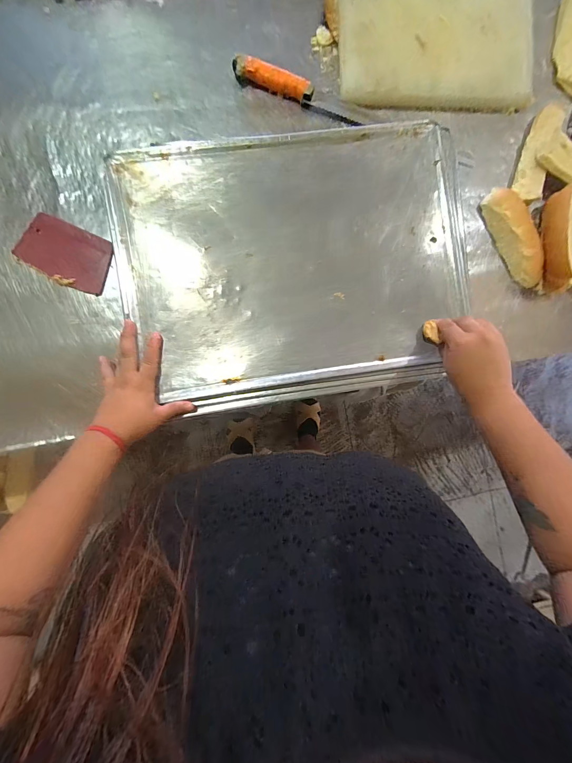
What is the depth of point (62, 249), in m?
0.417
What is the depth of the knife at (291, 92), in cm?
43.5
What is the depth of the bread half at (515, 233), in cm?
46.3
